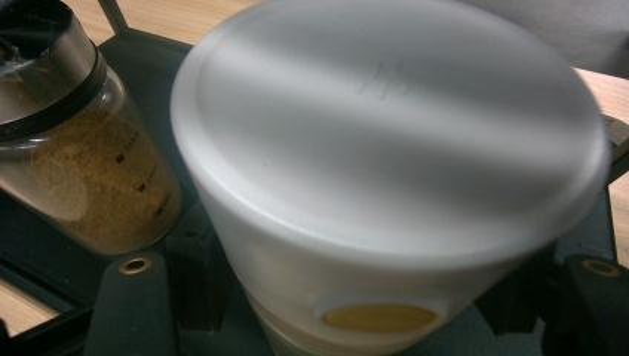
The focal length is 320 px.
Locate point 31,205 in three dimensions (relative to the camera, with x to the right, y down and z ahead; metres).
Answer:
(-0.108, 0.010, 0.123)

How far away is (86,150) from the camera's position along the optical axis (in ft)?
0.367

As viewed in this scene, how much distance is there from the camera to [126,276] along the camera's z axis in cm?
6.3

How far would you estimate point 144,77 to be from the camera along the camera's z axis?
0.256m

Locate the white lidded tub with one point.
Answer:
(386, 184)

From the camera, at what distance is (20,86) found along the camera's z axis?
88 mm

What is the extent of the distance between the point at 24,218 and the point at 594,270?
0.243m

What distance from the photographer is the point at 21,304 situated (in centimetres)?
15.7

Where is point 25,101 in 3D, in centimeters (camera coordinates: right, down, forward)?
(-8.1, -2.2, 9.1)

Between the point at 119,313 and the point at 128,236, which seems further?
the point at 128,236

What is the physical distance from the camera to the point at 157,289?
60 millimetres

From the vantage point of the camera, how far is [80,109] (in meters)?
0.103

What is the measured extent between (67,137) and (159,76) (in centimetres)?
17.3

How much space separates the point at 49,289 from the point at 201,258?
0.458 feet

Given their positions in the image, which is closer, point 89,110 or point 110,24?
point 89,110

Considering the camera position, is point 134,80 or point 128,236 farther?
point 134,80

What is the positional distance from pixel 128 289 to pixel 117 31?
0.299m

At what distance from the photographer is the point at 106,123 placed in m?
0.113
